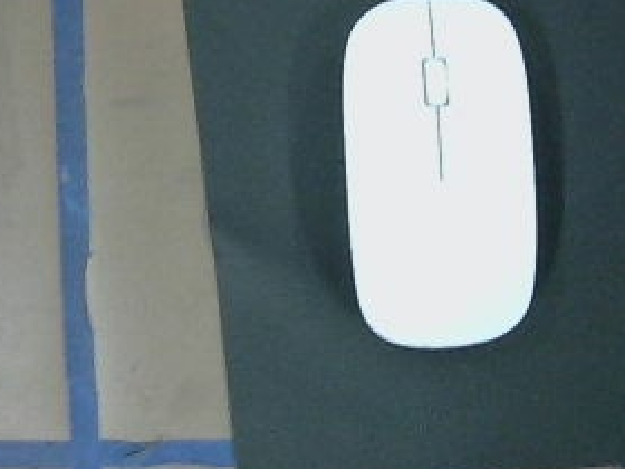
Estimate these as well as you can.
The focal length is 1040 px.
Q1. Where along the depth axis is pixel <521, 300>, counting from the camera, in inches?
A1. roughly 12.8 inches

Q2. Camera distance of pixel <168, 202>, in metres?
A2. roughly 0.346 metres

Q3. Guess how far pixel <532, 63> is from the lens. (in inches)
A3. roughly 13.1 inches

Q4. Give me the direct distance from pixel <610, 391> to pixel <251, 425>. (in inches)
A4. roughly 4.8 inches

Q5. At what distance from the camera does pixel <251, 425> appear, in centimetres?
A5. roughly 35.8 centimetres

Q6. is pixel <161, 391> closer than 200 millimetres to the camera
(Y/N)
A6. N

